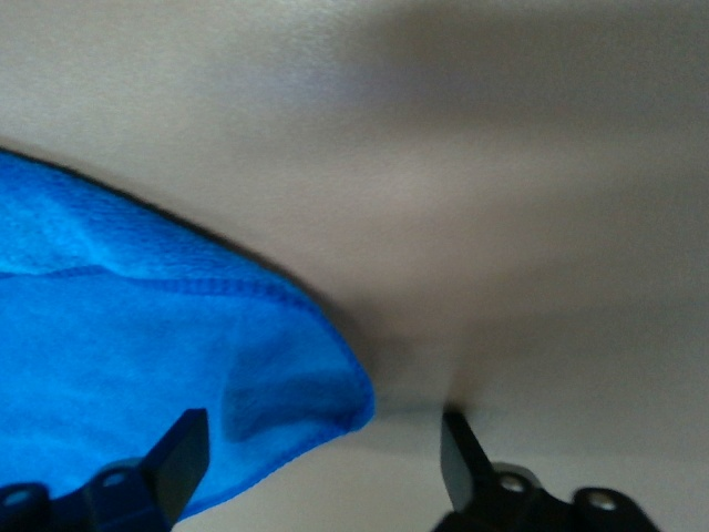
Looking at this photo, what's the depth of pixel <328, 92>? Approx. 107 mm
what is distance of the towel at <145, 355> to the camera Approx. 169 mm
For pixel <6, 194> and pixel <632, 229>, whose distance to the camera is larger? Pixel <6, 194>
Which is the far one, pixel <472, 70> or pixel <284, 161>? Pixel <284, 161>
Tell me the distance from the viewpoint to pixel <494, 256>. Approx. 117 mm
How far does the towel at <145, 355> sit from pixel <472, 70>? Approx. 153 mm
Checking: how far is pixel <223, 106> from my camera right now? Approx. 116 mm
